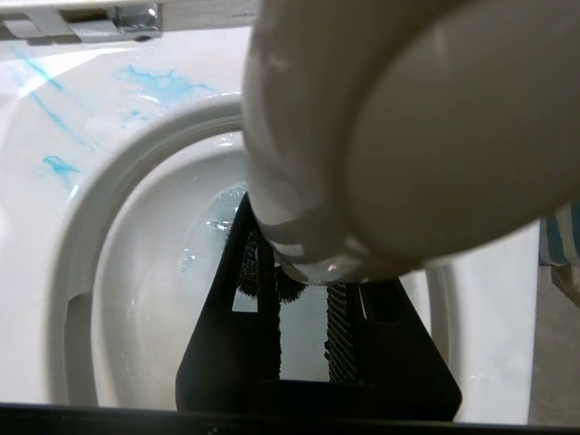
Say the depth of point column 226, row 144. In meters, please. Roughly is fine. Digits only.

0.34

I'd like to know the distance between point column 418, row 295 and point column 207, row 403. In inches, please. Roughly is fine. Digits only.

11

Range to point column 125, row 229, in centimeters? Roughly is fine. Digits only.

33

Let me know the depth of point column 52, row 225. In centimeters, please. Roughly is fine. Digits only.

26

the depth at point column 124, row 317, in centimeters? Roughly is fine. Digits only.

34

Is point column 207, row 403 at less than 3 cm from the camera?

no

